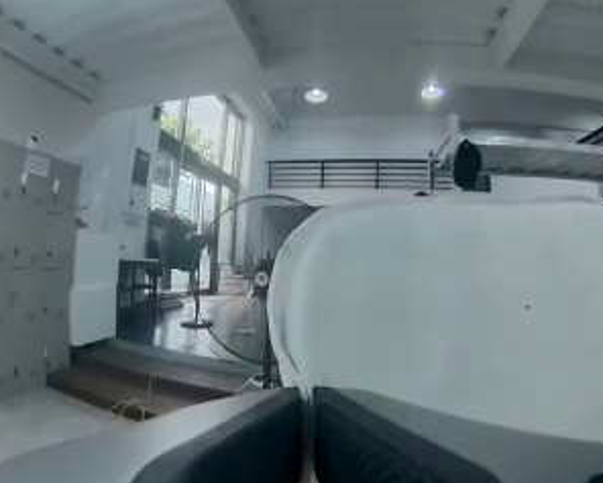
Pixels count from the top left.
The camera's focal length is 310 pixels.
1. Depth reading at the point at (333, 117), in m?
5.83 meters
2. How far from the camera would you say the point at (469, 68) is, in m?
2.32 meters
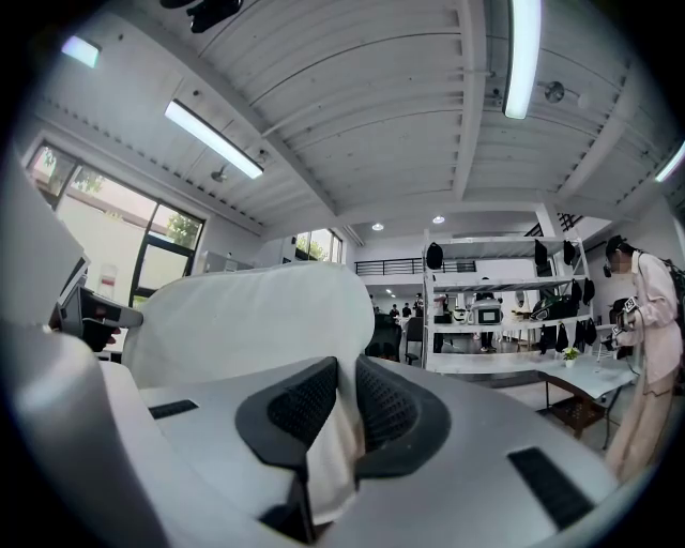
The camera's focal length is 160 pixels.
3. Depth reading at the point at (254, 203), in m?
2.91 meters
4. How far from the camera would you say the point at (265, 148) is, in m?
1.55 meters
